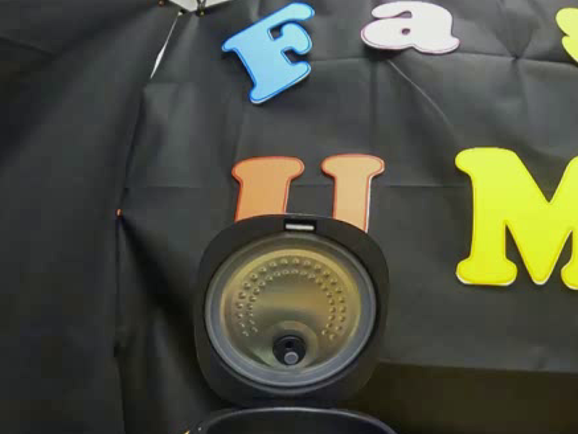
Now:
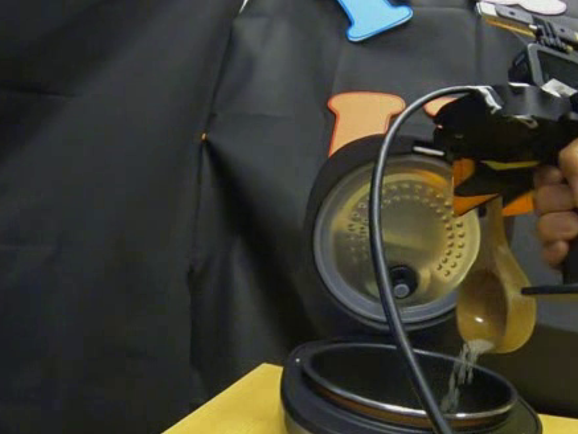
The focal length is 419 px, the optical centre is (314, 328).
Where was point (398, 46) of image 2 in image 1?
[297, 105]
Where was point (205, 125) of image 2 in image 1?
[120, 200]
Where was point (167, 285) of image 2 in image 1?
[95, 357]
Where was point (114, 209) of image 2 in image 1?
[40, 287]
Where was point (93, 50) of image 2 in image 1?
[13, 129]
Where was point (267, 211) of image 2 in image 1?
[181, 284]
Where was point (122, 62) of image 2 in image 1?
[40, 141]
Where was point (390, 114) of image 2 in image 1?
[290, 178]
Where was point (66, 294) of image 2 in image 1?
[3, 371]
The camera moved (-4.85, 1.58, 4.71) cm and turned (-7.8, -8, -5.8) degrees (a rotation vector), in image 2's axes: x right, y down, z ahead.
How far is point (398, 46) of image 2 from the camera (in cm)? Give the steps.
In image 1: (297, 105)
Lens distortion: too large to triangulate
Estimated depth: about 66.6 cm
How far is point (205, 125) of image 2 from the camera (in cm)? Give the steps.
In image 1: (120, 200)
Lens distortion: too large to triangulate
Estimated depth: about 78.0 cm
